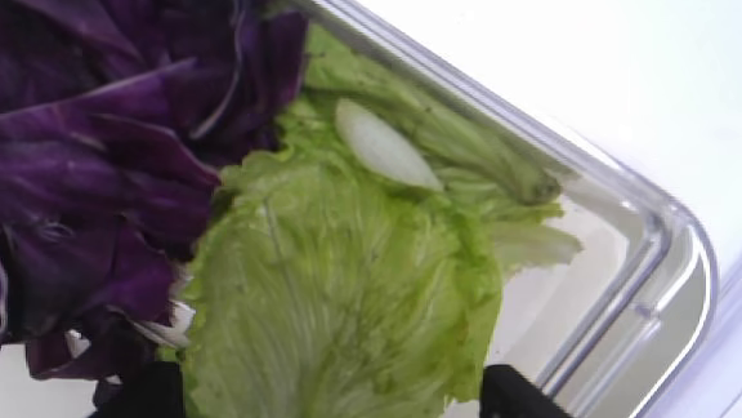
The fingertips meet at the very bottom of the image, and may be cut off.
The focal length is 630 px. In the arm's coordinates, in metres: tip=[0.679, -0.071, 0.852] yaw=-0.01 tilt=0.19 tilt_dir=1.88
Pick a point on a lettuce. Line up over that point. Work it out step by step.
Lettuce: pixel (336, 337)
Spot straight below the gripper: (339, 344)
Offset right in the image ≈ -0.001 m
Offset up in the image ≈ 0.002 m
Image right, in the arm's axes = (cos(yaw), sin(yaw)) = (cos(-0.01), sin(-0.01)) = (1.000, -0.010)
Image up, in the arm's axes = (-sin(yaw), cos(yaw)) = (0.010, 1.000)
Move = offset right · image right + offset up · image up = -0.001 · (1.000, -0.010) + 0.002 · (0.010, 1.000) = (-0.001, 0.002) m
New position = tip + move = (0.679, -0.071) + (-0.001, 0.002) = (0.678, -0.069) m
Length of the move = √((-0.001)² + 0.002²) = 0.002 m
Lined up before the move (within 0.02 m)? 0.002 < 0.02, so yes
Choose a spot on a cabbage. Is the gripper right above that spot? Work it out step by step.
Cabbage: pixel (61, 142)
Spot straight below the gripper: (339, 344)
Offset right in the image ≈ -0.065 m
Offset up in the image ≈ 0.048 m
Image right, in the arm's axes = (cos(yaw), sin(yaw)) = (cos(-0.01), sin(-0.01)) = (1.000, -0.010)
Image up, in the arm's axes = (-sin(yaw), cos(yaw)) = (0.010, 1.000)
Move = offset right · image right + offset up · image up = -0.065 · (1.000, -0.010) + 0.048 · (0.010, 1.000) = (-0.065, 0.049) m
New position = tip + move = (0.679, -0.071) + (-0.065, 0.049) = (0.614, -0.022) m
Length of the move = √((-0.065)² + 0.049²) = 0.081 m
Lined up (within 0.02 m)? 0.081 ≥ 0.02, so no
